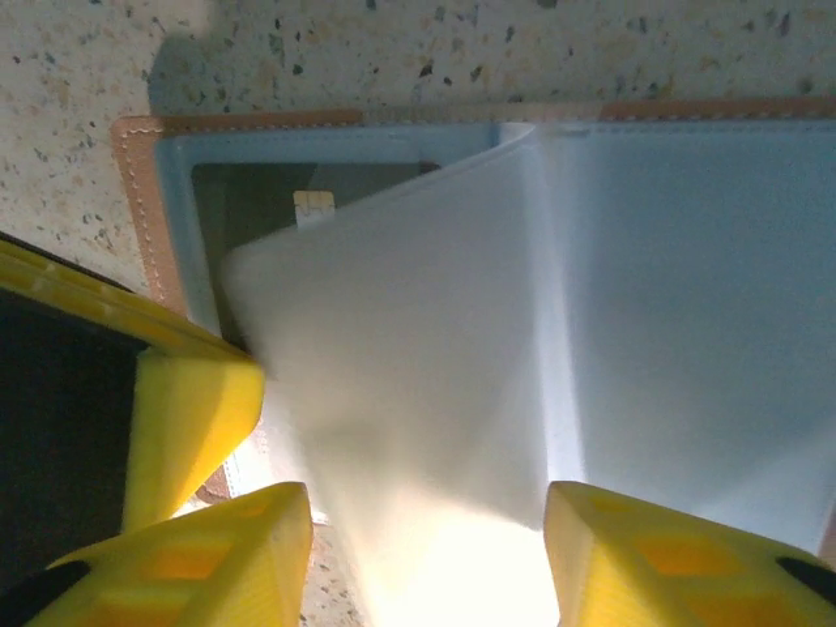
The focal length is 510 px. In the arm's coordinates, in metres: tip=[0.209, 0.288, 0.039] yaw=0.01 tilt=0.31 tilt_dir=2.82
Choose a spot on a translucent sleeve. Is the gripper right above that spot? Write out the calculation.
Translucent sleeve: pixel (405, 378)
Spot straight below the gripper: (459, 434)
Error right in the image ≈ -0.013 m
Error up in the image ≈ 0.013 m
Image right, in the arm's axes = (cos(yaw), sin(yaw)) = (cos(0.01), sin(0.01)) = (1.000, 0.010)
Image up, in the arm's axes = (-sin(yaw), cos(yaw)) = (-0.010, 1.000)
Move = error right × image right + error up × image up = -0.013 × (1.000, 0.010) + 0.013 × (-0.010, 1.000) = (-0.013, 0.013) m
Goal = tip + move = (0.209, 0.288) + (-0.013, 0.013) = (0.196, 0.301) m
Distance to move = √((-0.013)² + 0.013²) = 0.018 m
Lined up (within 0.02 m)? 0.018 < 0.02, so yes
